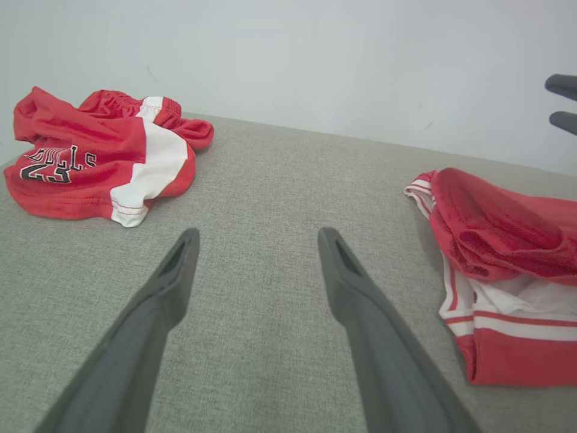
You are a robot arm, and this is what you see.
depth margin the spot at (303, 161) over the spot at (521, 350) ... 6.5 inches.
d(the spot at (476, 65), the spot at (167, 210)) ... 24.5 inches.
farther from viewpoint the spot at (542, 291) vs the spot at (476, 65) ... The spot at (476, 65).
3D dist the spot at (542, 291) to the spot at (62, 291) ... 12.8 inches.
farther one between the spot at (62, 291) and the spot at (167, 210) ... The spot at (167, 210).
the spot at (521, 350) to the spot at (487, 197) dist ... 4.4 inches.
estimated depth of the spot at (487, 197) ... 9.4 inches.
